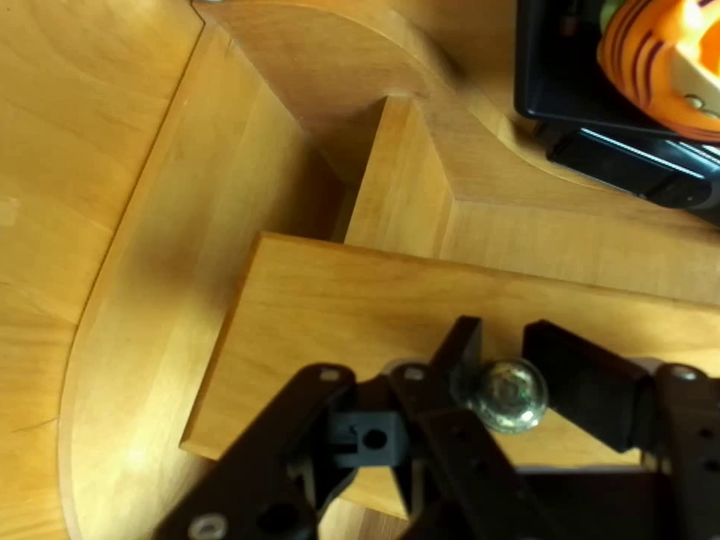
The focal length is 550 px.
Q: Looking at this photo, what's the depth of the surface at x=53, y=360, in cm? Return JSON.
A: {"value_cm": 27.2}
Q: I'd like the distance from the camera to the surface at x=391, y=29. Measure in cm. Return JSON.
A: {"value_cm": 28.9}
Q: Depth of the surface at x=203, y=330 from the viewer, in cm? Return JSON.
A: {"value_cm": 34.9}
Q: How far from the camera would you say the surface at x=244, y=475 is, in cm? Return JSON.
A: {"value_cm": 9.4}
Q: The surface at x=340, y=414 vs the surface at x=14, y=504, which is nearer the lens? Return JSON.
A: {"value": "surface at x=340, y=414"}
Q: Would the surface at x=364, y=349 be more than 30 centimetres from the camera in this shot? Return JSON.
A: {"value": false}
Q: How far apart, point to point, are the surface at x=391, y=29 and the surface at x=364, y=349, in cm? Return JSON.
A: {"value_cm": 18.3}
